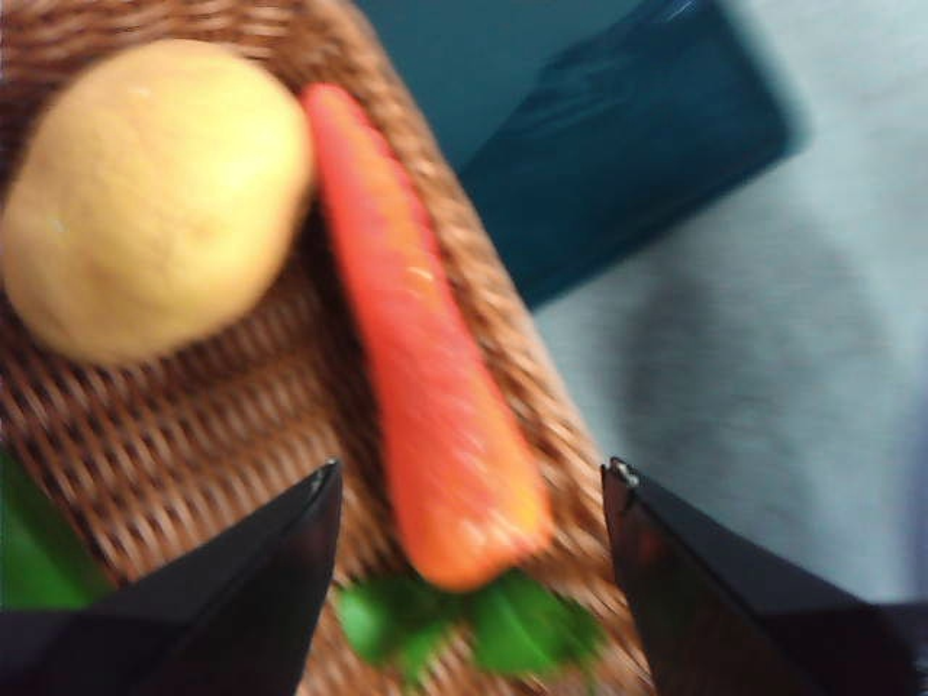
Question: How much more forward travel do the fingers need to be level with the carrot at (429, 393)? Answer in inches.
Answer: about 2.1 in

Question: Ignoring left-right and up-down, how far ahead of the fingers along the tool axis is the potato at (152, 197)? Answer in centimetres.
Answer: about 4.9 cm

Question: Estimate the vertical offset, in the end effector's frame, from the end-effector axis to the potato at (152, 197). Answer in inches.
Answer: up by 2.0 in

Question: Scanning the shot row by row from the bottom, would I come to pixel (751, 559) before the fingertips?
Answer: yep

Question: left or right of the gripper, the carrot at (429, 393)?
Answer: left

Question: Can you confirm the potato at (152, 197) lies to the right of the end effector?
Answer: nope

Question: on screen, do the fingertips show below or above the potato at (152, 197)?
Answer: below

